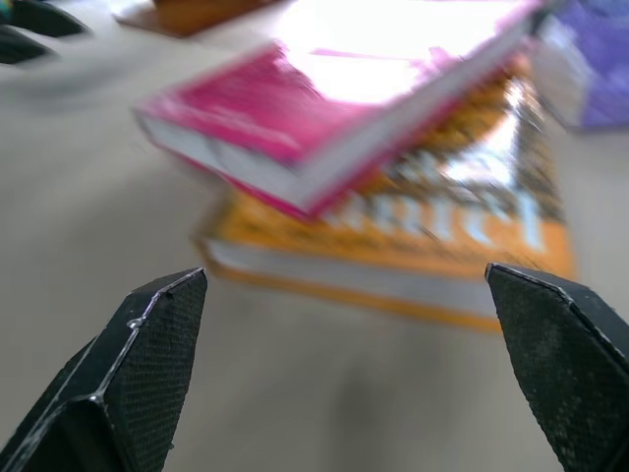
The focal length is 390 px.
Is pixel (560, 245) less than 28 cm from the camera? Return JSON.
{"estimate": true}
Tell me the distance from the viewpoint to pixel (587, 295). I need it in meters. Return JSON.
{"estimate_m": 0.071}
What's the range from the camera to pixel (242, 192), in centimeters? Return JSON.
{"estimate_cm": 22.0}
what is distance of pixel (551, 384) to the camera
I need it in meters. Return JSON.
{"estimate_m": 0.073}
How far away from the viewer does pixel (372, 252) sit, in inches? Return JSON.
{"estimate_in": 6.9}
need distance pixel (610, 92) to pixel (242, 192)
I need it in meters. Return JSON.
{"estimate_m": 0.245}
